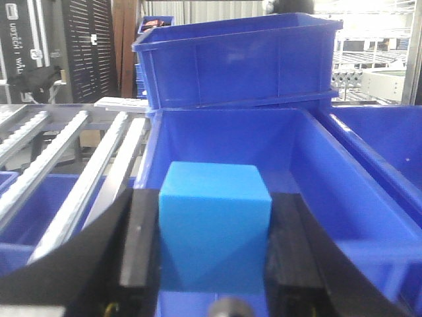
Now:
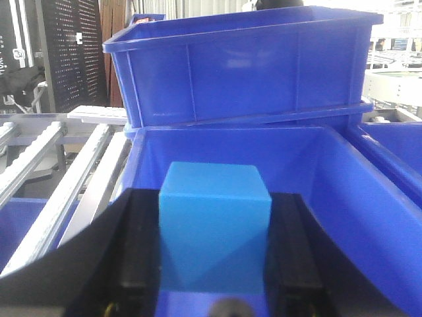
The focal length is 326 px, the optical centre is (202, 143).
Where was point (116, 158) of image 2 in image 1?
[137, 137]
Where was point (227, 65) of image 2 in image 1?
[226, 61]
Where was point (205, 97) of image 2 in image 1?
[208, 85]
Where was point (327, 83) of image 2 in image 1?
[302, 75]
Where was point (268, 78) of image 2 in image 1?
[256, 71]
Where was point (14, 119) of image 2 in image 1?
[48, 109]
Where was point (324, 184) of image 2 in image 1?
[299, 152]
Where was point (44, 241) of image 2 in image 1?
[86, 194]
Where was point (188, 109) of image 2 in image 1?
[196, 95]
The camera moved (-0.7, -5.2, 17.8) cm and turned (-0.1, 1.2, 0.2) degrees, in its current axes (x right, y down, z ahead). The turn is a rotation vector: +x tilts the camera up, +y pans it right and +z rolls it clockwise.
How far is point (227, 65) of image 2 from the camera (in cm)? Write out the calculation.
Match in image 1: (226, 61)
Lens distortion: small
With the camera's turn undone = (226, 61) rotated by (0.1, -1.2, -0.2) degrees = (219, 60)
Parallax in x = 219 - 227 = -8 px, too small to triangulate
Estimated depth ≈ 56.5 cm
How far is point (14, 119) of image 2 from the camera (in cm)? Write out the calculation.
Match in image 1: (48, 109)
Lens distortion: small
With the camera's turn undone = (48, 109) rotated by (0.1, -1.2, -0.2) degrees = (39, 109)
Parallax in x = 39 - 14 = 25 px
Pixels from centre = 39 - 202 = -163 px
Depth = (focal length · move right - pixels from centre · move ahead) / parallax = (326 · (-0.7) - (-163) · 17.8) / 25 = (-228.2 - (-2901.4)) / 25 = 2673.2 / 25 = 106.9 cm
